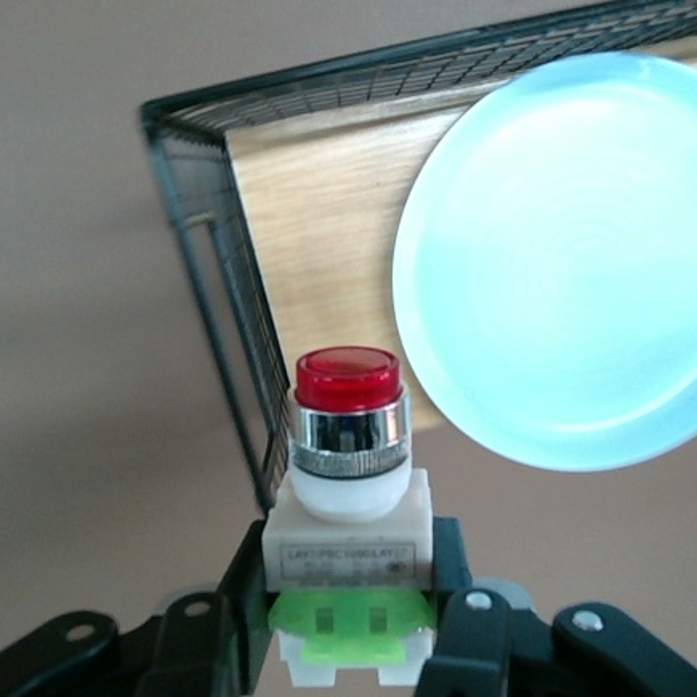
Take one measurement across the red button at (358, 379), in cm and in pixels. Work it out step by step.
Physical span: about 2.4 cm
Edge pixels: (297, 379), (399, 379)
Apparent span = 399 - 297 = 102 px
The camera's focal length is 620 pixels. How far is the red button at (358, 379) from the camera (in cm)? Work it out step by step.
Depth = focal length * physical span / apparent span = 620 * 2.4 / 102 = 14.6 cm
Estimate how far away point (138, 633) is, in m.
0.117
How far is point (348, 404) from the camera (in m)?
0.138
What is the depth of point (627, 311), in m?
0.296
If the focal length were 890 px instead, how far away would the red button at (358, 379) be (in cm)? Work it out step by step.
Depth = focal length * physical span / apparent span = 890 * 2.4 / 102 = 20.9 cm
